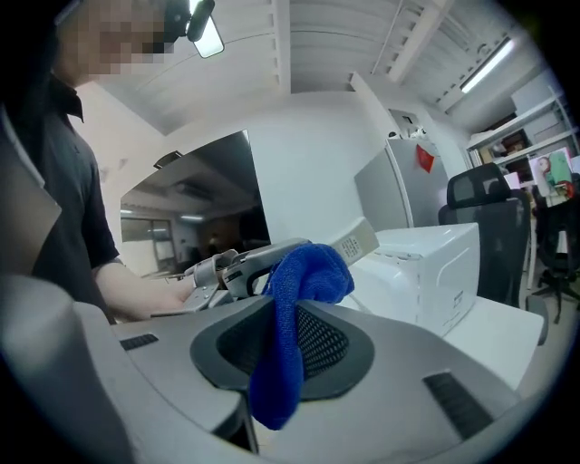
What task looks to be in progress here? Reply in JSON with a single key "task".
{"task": "holding a cloth with a gripper"}
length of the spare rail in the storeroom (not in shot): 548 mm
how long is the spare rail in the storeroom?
548 mm
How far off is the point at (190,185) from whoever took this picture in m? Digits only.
0.65
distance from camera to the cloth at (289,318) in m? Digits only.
0.10
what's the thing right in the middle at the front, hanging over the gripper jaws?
a blue cloth
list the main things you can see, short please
person, gripper, blue cloth, dark screen, white box, office chairs, shelves, ceiling lights
